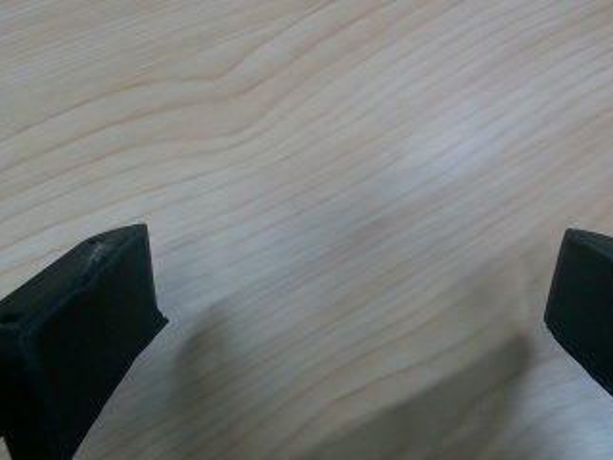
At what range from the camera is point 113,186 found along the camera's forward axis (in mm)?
128

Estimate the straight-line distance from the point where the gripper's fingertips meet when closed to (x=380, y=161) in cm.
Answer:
3.2

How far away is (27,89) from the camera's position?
0.147m

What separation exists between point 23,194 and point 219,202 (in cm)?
6.2

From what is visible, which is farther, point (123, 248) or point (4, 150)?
point (4, 150)

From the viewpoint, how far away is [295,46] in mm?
147

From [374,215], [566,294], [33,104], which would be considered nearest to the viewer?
[566,294]

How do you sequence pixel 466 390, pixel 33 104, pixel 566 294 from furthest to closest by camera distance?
pixel 33 104 → pixel 466 390 → pixel 566 294

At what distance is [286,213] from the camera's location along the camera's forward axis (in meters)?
0.120

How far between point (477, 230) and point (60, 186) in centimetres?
12.5

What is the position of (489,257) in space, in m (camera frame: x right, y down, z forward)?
(0.049, 0.007, 0.110)

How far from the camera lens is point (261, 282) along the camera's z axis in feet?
0.367

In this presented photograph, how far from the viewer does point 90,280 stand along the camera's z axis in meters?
0.069

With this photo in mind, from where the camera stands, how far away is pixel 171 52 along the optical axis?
150mm

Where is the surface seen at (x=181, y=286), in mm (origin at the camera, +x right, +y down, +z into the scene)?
(-34, 15, 113)

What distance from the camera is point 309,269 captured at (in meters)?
0.113

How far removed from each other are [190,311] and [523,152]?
10.6cm

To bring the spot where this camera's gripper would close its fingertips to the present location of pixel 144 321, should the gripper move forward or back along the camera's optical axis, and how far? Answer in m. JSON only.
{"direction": "back", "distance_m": 0.029}

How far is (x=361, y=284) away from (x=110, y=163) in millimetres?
86

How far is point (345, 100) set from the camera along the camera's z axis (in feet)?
0.445

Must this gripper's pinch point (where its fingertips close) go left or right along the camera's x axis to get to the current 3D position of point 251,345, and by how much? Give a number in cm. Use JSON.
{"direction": "left", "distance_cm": 2.5}

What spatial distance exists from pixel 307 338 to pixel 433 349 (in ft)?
0.103

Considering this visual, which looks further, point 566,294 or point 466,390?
point 466,390

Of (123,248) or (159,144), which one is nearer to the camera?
(123,248)

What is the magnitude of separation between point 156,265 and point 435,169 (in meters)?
0.085

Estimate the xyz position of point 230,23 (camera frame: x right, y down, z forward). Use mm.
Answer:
(-28, -76, 154)

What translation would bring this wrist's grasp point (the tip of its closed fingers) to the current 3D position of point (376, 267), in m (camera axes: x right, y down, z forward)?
(0.008, 0.002, -0.002)
